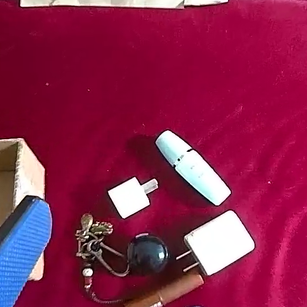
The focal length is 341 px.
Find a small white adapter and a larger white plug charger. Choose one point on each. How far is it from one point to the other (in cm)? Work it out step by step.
Small white adapter: pixel (130, 197), depth ≈ 29.6 cm
Larger white plug charger: pixel (219, 243), depth ≈ 28.0 cm
Difference across the image ≈ 8.7 cm
Depth difference = 29.6 - 28.0 = 1.6 cm
Distance = √(difference across the image² + depth difference²) = √(8.7² + 1.6²) = 8.8 cm
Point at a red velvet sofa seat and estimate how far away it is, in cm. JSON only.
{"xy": [282, 104], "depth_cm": 38.6}
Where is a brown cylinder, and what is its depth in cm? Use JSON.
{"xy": [163, 294], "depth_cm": 26.1}
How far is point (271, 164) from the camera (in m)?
0.347
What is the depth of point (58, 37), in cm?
41.6
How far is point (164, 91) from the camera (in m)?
0.382
